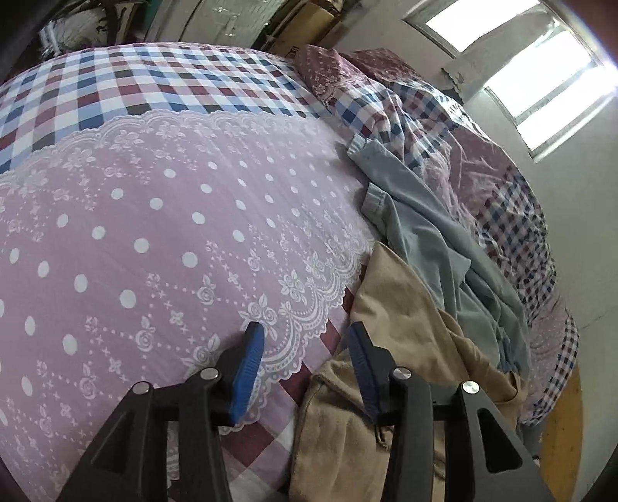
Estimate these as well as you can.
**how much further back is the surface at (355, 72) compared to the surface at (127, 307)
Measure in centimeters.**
How much farther the surface at (355, 72) is than the surface at (127, 307) from the camera: 32.6 centimetres.

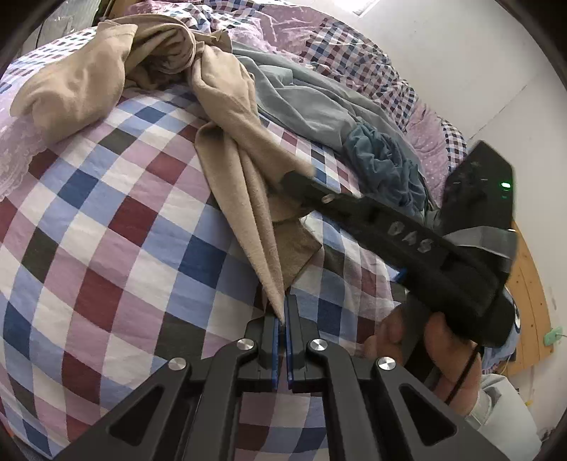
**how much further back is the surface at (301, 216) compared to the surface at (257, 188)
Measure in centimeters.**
How much farther the surface at (301, 216) is than the surface at (257, 188) from the camera: 2.2 centimetres.

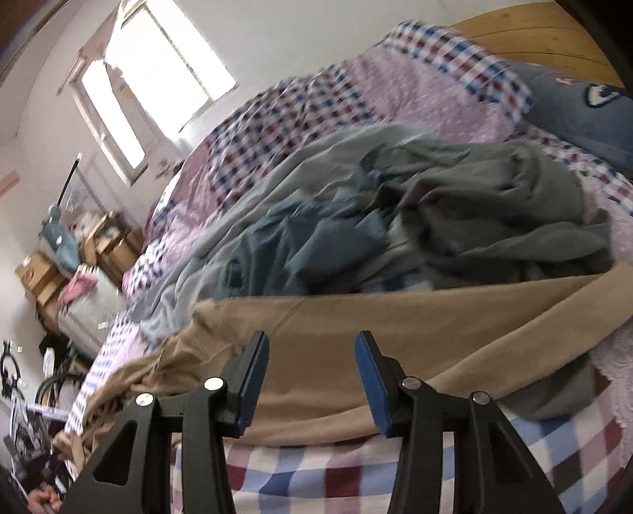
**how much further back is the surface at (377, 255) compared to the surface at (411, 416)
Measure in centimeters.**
How much farther the surface at (377, 255) is than the surface at (411, 416) from the camera: 18.9 centimetres.

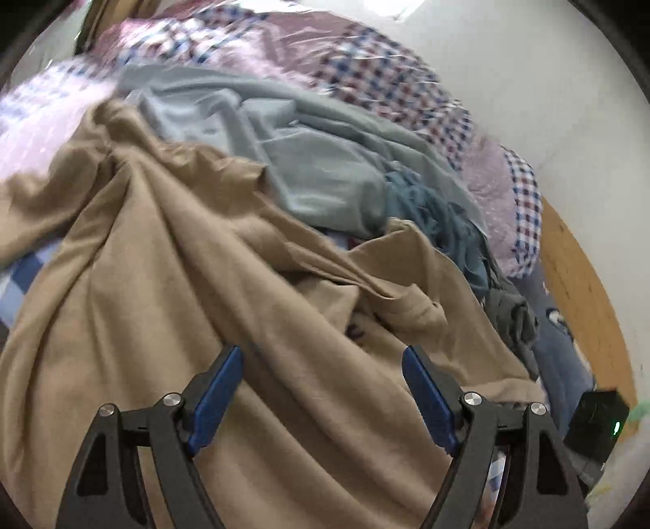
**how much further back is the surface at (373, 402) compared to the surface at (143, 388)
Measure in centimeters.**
How much farther the surface at (373, 402) is than the surface at (143, 388) from the camera: 3.1 centimetres.

